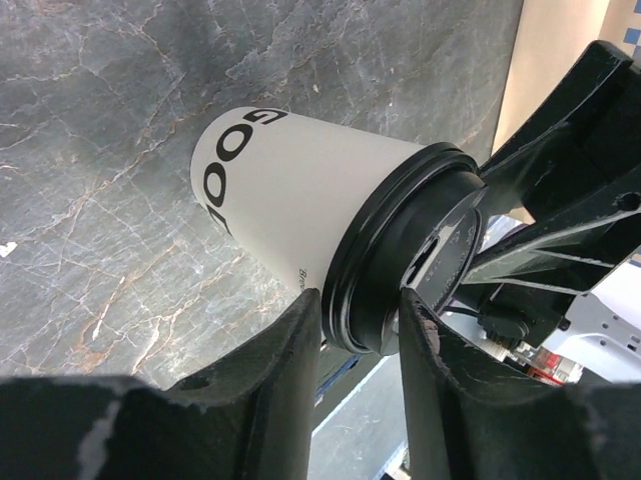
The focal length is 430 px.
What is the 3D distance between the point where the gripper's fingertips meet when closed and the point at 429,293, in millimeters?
37

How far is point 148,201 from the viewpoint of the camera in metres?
0.204

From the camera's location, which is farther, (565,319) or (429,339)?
(565,319)

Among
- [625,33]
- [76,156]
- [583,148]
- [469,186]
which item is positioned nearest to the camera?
[469,186]

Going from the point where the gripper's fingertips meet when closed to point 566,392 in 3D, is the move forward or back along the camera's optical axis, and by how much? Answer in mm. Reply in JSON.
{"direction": "back", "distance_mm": 118}

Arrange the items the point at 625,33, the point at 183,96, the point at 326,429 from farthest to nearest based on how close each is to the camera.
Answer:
the point at 326,429 → the point at 625,33 → the point at 183,96

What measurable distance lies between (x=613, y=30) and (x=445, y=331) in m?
0.398

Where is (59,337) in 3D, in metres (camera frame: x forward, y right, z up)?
(0.201, -0.114, -0.043)

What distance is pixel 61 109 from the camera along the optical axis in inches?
6.41

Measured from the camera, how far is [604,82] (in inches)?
7.61

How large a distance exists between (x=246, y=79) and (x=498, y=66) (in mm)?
303

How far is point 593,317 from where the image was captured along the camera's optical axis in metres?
0.410

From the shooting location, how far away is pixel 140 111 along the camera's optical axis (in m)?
0.183

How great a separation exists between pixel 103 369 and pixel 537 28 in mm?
446

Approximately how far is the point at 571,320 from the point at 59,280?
428 millimetres

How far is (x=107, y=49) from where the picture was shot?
6.47 inches

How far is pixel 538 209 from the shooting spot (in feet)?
0.801

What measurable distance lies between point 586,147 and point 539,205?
41 millimetres

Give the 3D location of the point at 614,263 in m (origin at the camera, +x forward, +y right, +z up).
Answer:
(0.205, 0.149, -0.012)

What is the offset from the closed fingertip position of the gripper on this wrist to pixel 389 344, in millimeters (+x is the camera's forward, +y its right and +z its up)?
(6, 12, -19)

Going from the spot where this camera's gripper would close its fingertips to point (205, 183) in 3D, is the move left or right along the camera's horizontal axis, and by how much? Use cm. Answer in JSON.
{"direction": "left", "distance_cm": 6.3}

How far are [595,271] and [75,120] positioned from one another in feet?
0.810

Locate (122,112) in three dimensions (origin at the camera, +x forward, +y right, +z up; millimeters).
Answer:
(178, -77, 50)

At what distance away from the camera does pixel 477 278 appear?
20.5cm

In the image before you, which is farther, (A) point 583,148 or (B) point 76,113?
(A) point 583,148

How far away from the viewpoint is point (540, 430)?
35mm

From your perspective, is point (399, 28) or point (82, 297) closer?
point (82, 297)
